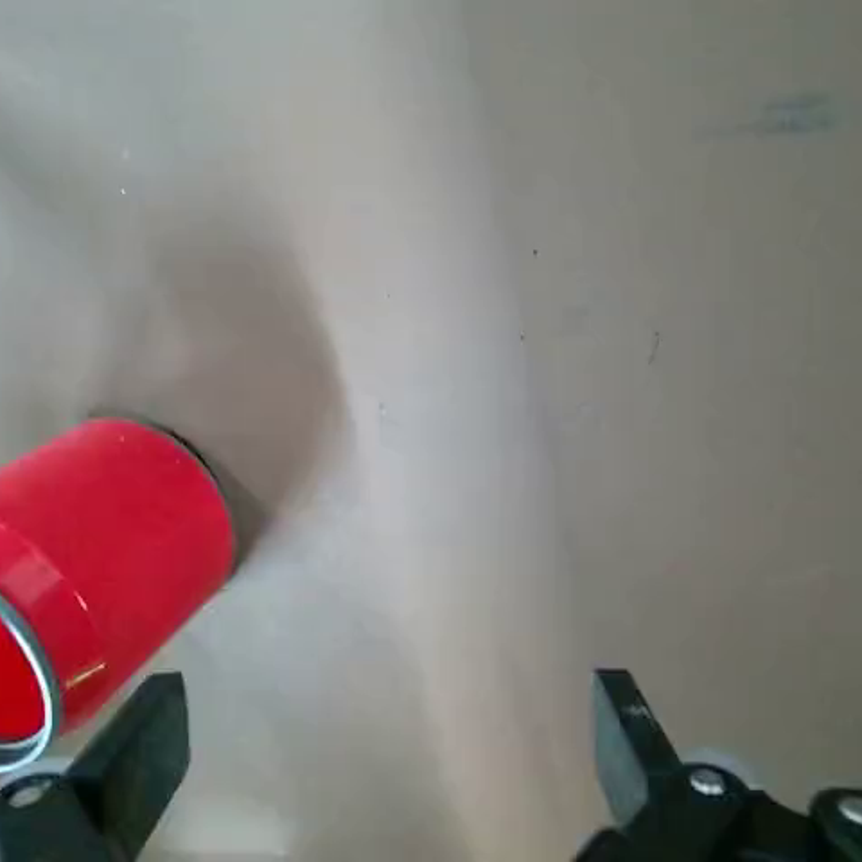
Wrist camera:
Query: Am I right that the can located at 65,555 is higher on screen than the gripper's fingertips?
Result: Yes.
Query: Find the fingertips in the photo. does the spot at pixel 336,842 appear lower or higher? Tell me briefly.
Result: The spot at pixel 336,842 is lower in the photo.
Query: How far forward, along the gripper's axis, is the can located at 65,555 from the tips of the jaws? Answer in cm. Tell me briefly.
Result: 26.2 cm ahead.
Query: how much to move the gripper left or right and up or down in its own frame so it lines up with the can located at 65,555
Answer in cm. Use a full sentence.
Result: The gripper should go 21.8 cm to the left and 5.1 cm down.
